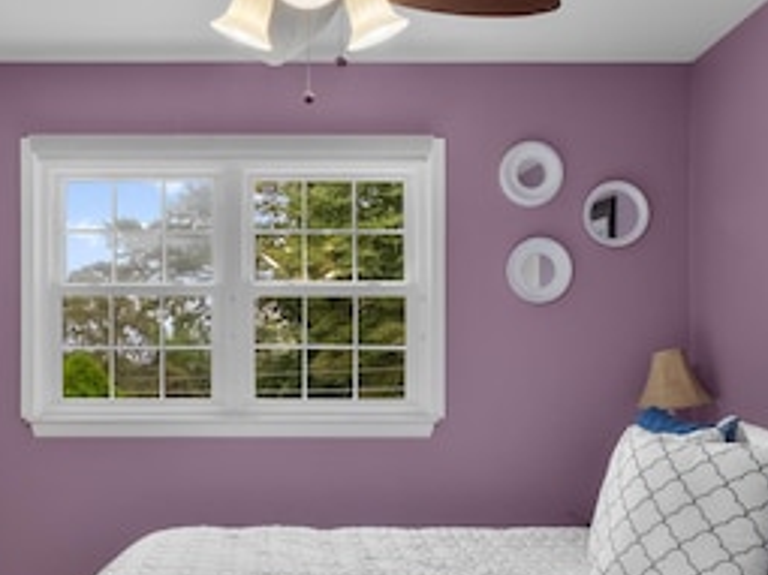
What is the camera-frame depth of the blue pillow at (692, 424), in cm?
281.1
